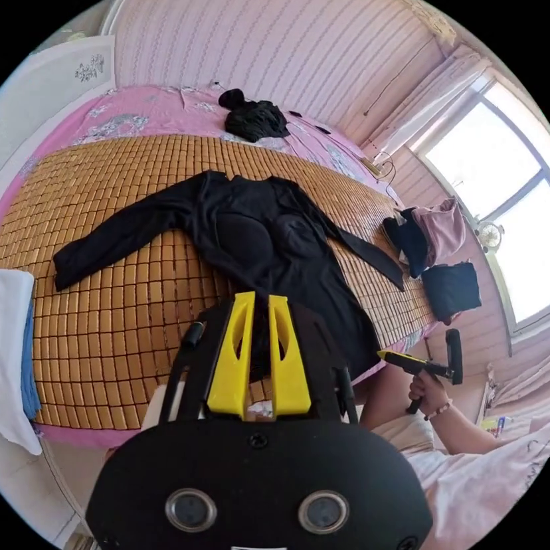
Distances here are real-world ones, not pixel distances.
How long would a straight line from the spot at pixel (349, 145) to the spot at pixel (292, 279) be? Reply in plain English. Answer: They're about 1588 mm apart.
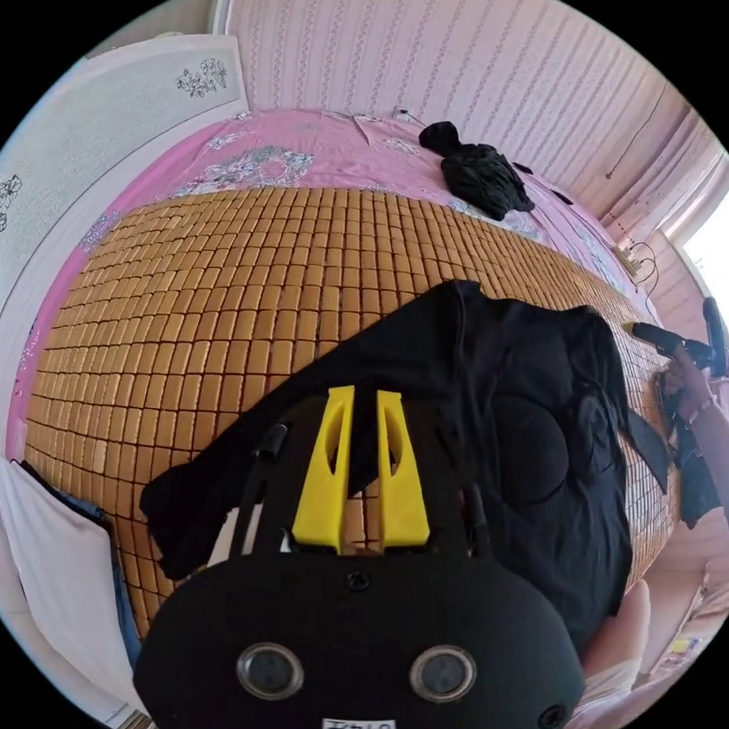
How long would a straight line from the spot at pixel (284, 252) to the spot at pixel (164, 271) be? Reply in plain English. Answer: They're about 192 mm apart.
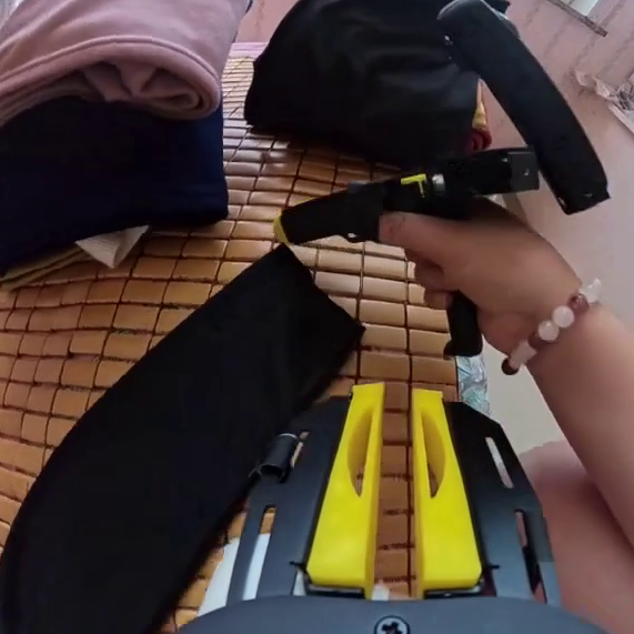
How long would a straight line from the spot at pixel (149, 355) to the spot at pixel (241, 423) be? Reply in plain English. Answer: They're about 106 mm apart.
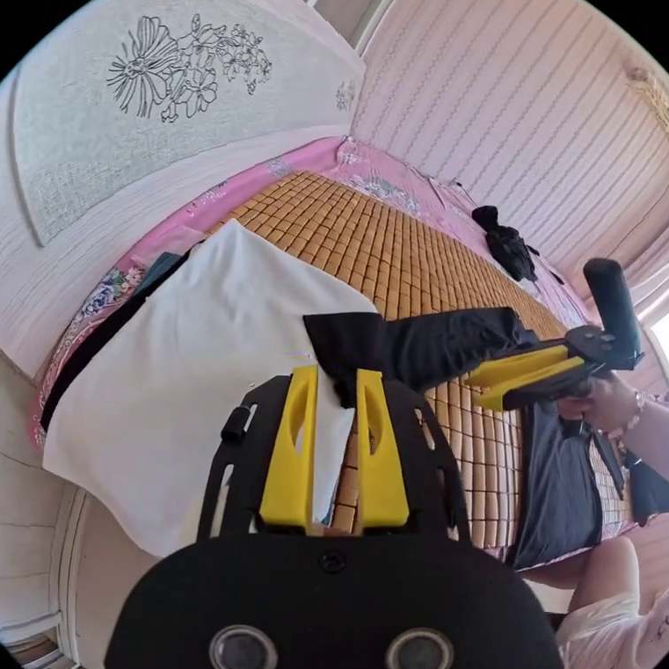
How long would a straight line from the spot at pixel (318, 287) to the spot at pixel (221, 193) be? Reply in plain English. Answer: They're about 391 mm apart.
